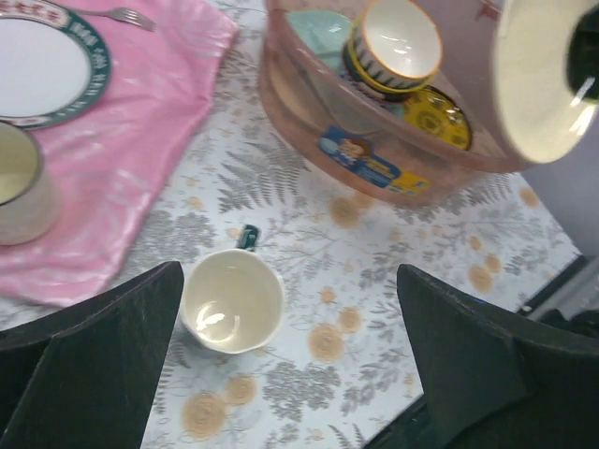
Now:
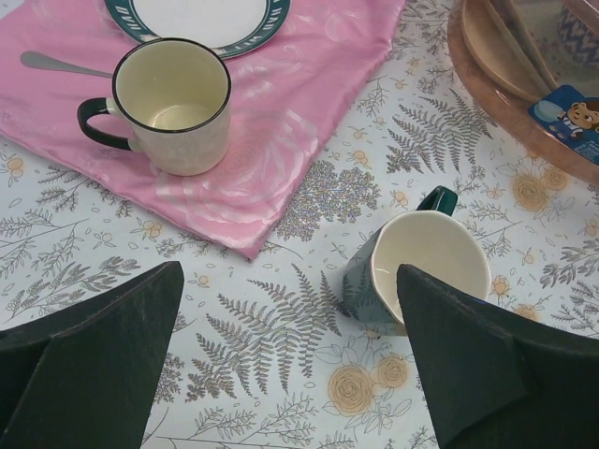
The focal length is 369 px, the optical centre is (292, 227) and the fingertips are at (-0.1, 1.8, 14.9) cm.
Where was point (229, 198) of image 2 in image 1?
[64, 260]
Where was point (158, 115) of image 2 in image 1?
out of view
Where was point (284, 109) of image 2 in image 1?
[114, 168]
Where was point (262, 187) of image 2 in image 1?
[97, 244]
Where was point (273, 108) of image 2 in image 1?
[105, 168]
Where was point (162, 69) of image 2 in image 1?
out of view
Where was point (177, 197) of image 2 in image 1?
[5, 268]
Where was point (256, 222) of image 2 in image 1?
[93, 278]
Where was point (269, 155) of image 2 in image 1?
[101, 213]
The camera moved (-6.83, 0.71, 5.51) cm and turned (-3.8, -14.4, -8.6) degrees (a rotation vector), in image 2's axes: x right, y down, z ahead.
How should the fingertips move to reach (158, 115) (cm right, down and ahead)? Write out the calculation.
Same point in image 1: out of view, so can't triangulate
Estimated depth ≈ 35.1 cm
Right of the camera ≈ -12.8 cm
Down from the camera ≈ -10.8 cm
Offset = (right, down, depth) − fingertips = (-12.8, -10.8, 35.1) − (-0.1, 1.8, 14.9) = (-12.7, -12.6, 20.2) cm
Between the fingers? no
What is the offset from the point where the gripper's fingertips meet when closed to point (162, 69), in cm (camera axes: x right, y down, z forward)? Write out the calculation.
Same point in image 1: out of view, so can't triangulate
Estimated depth ≈ 31.1 cm
Right of the camera ≈ -11.1 cm
Down from the camera ≈ -13.5 cm
Offset = (right, down, depth) − fingertips = (-11.1, -13.5, 31.1) − (-0.1, 1.8, 14.9) = (-11.0, -15.3, 16.2) cm
Between the fingers? no
